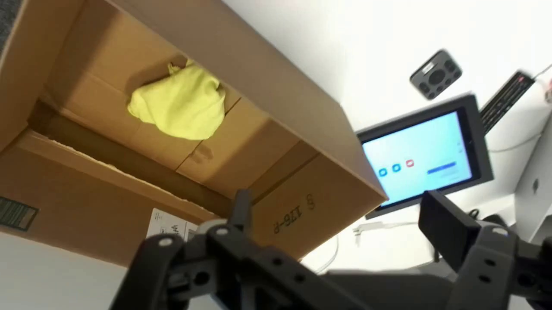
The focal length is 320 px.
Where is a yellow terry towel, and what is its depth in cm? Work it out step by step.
Location: (177, 103)
Opposite edges: (153, 82), (220, 123)
Span in pixels = sqrt((220 - 153)**2 + (123 - 82)**2) = 79 px
Actual span ~ 13.6 cm
Distance from the camera = focal length * actual span / span in pixels = 320 * 13.6 / 79 = 55.1 cm
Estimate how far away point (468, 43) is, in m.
0.618
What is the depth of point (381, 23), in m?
0.569
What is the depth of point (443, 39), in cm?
60.5
